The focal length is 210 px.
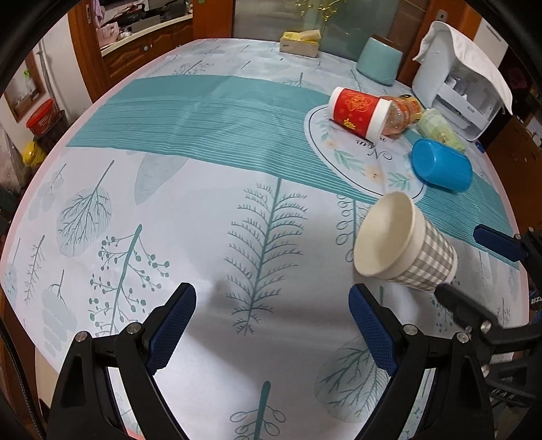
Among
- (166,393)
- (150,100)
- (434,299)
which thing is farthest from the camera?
(150,100)

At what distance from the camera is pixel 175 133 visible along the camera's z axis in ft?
0.717

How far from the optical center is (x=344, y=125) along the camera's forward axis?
0.806 ft

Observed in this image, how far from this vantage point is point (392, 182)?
0.728 feet

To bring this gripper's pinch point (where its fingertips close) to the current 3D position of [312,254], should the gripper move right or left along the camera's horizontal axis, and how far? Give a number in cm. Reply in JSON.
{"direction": "right", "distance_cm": 3.6}

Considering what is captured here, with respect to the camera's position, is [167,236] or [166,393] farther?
[167,236]

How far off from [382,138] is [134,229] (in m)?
0.341

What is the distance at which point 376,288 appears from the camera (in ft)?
0.527

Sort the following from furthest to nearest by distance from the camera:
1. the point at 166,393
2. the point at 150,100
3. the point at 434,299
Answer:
the point at 150,100 → the point at 434,299 → the point at 166,393

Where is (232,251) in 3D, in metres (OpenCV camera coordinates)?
(-0.030, 0.017, 0.164)

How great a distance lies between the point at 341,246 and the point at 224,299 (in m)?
0.108

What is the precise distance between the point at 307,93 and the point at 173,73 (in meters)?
0.278

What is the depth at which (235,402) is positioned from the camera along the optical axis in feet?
0.370

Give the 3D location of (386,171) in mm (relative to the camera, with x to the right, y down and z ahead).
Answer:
(148, -74, 229)

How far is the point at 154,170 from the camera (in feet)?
0.627

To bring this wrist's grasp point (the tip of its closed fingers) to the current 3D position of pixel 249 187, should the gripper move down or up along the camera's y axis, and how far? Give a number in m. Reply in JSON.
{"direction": "up", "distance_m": 0.074}

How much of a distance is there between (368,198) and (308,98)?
0.200 metres

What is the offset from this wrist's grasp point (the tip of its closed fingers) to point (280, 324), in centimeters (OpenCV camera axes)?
(0.8, 3.5, 1.3)

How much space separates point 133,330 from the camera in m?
0.066

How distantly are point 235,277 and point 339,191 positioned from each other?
0.436 feet

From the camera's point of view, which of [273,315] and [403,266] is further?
[273,315]

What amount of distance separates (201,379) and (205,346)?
2.7 cm

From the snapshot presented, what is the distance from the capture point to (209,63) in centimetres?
33.2

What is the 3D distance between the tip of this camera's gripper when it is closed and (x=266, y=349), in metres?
0.052

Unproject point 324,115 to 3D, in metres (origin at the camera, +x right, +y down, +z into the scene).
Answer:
(0.079, -0.167, 0.265)

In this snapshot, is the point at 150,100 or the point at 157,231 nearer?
the point at 157,231

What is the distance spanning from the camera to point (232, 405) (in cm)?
11.1
